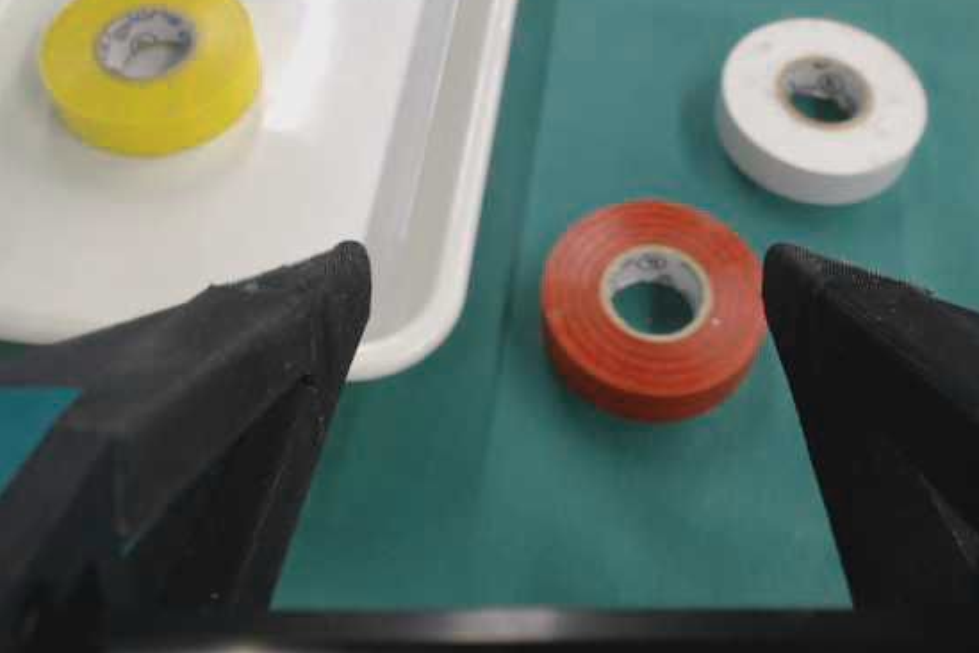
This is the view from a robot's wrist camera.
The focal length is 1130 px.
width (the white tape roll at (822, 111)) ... 7 centimetres
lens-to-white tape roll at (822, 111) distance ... 44 centimetres
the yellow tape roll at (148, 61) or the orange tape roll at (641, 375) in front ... the orange tape roll
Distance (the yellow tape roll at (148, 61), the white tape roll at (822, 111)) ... 26 centimetres
